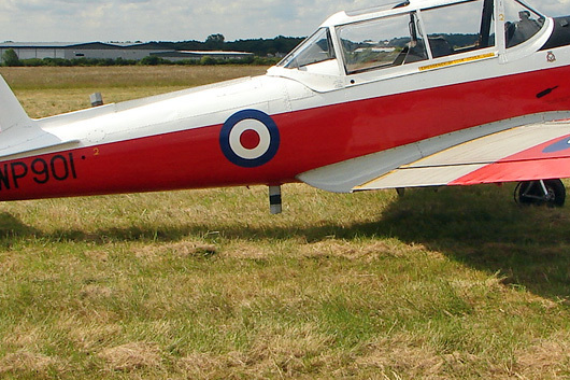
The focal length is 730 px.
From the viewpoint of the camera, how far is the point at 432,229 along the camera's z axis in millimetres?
7259

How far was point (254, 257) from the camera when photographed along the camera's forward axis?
21.1 ft

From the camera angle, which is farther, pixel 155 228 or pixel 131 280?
pixel 155 228

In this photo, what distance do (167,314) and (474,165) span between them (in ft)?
8.95

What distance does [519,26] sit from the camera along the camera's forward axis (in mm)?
6872

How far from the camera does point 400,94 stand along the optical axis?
679cm

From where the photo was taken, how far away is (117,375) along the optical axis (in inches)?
166

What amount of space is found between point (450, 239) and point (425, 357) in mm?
2863

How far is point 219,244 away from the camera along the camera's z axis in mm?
6884

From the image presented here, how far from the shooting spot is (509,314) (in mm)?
4886

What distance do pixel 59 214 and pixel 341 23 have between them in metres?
3.78

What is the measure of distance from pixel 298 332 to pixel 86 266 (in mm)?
2409

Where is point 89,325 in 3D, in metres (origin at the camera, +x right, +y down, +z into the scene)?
(-1.27, 0.88, 4.96)

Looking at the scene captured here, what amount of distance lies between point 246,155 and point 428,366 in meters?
3.22

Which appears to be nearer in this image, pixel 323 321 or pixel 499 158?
pixel 323 321

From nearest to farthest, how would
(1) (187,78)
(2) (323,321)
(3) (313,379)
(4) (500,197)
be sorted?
(3) (313,379) < (2) (323,321) < (4) (500,197) < (1) (187,78)

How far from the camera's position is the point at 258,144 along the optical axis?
269 inches

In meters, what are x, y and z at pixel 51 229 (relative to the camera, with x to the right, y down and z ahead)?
(-2.33, 0.39, 7.50)

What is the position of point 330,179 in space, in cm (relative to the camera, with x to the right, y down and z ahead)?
(44, -11, 694)

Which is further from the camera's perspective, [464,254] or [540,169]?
[464,254]

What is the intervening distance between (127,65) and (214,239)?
53.1m

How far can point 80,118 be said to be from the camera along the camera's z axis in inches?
280

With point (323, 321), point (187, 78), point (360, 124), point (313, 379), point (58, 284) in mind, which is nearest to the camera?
point (313, 379)
